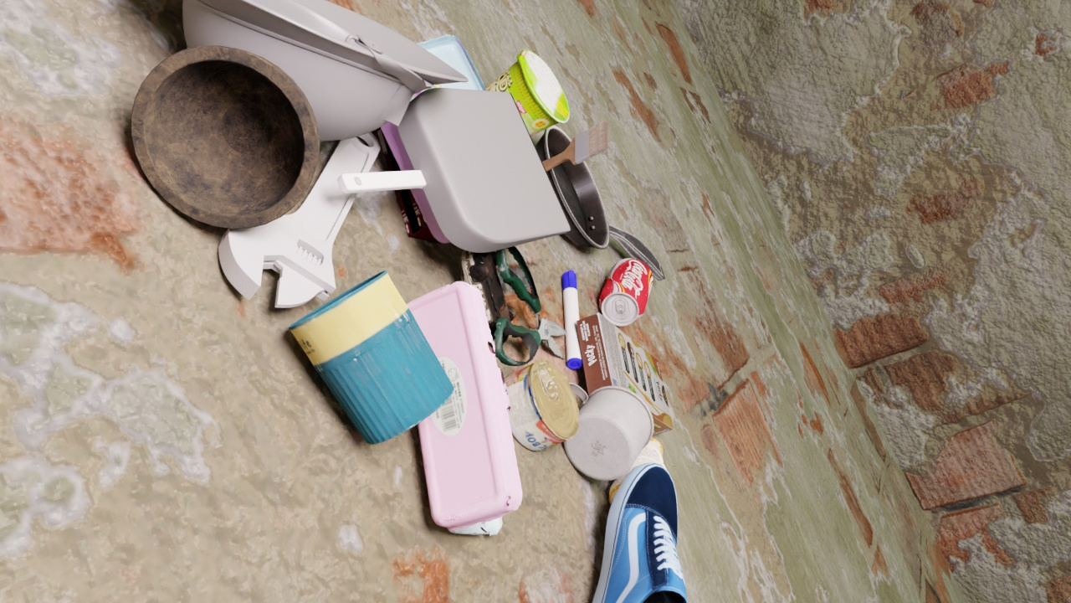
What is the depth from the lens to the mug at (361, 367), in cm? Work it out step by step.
Edges: (336, 296), (414, 426)
Actual size across the view ≈ 11.6 cm
Apparent size = √((414 − 336)² + (426 − 296)²) = 152 px
Focal length ≈ 770 px
Depth = focal length × actual size ÷ apparent size = 770 × 11.6 ÷ 152 = 58.8 cm
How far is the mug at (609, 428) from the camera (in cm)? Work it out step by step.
Edges: (633, 394), (582, 474)
Actual size across the view ≈ 10.3 cm
Apparent size = √((633 − 582)² + (474 − 394)²) = 95 px
Depth = focal length × actual size ÷ apparent size = 770 × 10.3 ÷ 95 = 83.5 cm
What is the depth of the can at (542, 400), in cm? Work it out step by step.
Edges: (542, 360), (542, 450)
Actual size across the view ≈ 9.2 cm
Apparent size = 450 − 360 = 90 px
Depth = focal length × actual size ÷ apparent size = 770 × 9.2 ÷ 90 = 78.7 cm
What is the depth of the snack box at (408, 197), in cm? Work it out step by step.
Edges: (375, 132), (429, 242)
Actual size across the view ≈ 12.5 cm
Apparent size = √((429 − 375)² + (242 − 132)²) = 123 px
Depth = focal length × actual size ÷ apparent size = 770 × 12.5 ÷ 123 = 78.3 cm
